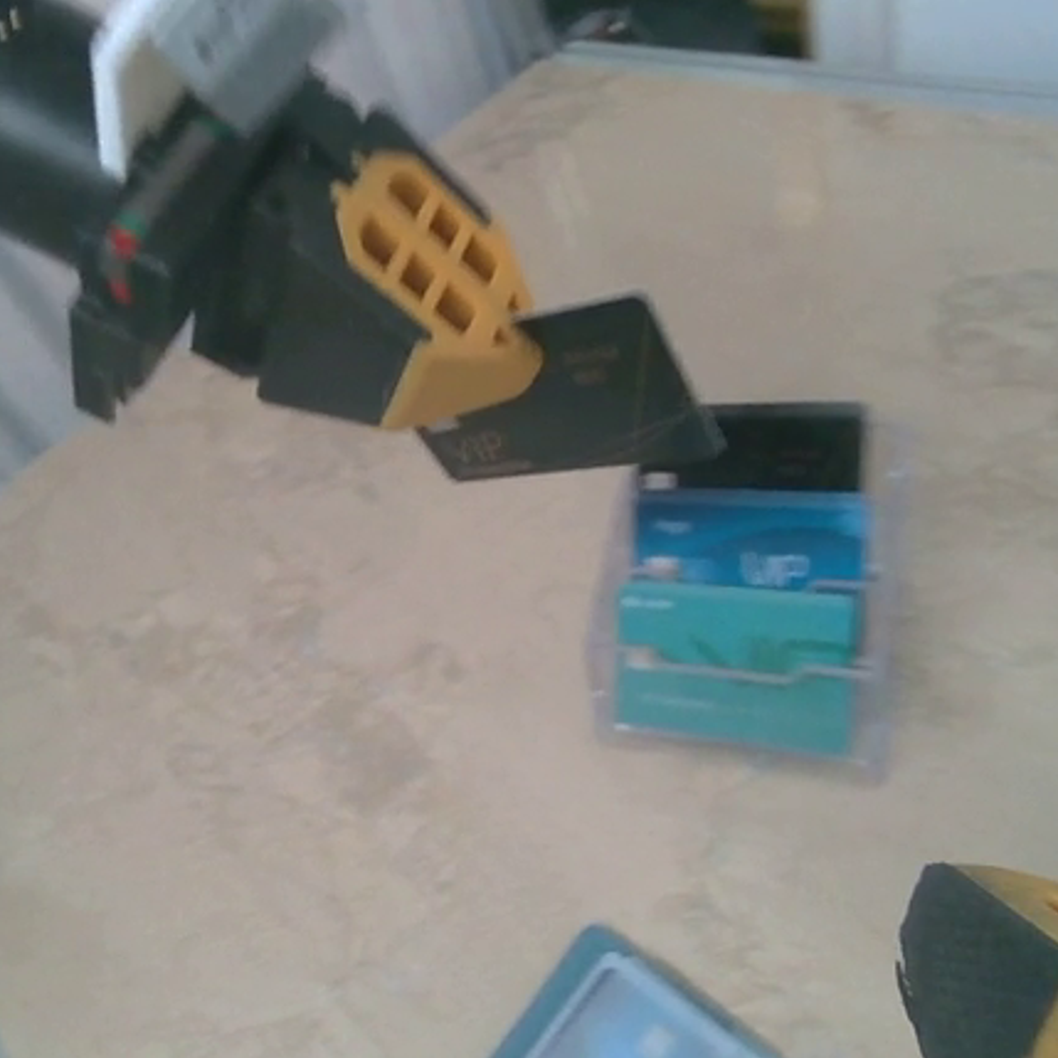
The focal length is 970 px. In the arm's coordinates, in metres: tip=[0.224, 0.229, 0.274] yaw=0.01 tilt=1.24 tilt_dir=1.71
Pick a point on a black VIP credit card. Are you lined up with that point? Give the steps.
Black VIP credit card: at (610, 403)
Spot straight below the gripper: below the image
Error right in the image ≈ 0.023 m
Error up in the image ≈ 0.156 m
Image right, in the arm's axes = (cos(yaw), sin(yaw)) = (cos(0.01), sin(0.01)) = (1.000, 0.010)
Image up, in the arm's axes = (-sin(yaw), cos(yaw)) = (-0.010, 1.000)
Move = error right * image right + error up * image up = 0.023 * (1.000, 0.010) + 0.156 * (-0.010, 1.000) = (0.021, 0.156) m
Goal = tip + move = (0.224, 0.229) + (0.021, 0.156) = (0.245, 0.385) m
Length of the move = sqrt(0.021^2 + 0.156^2) = 0.157 m
Lined up (within 0.02 m)? 0.157 >= 0.02, so no
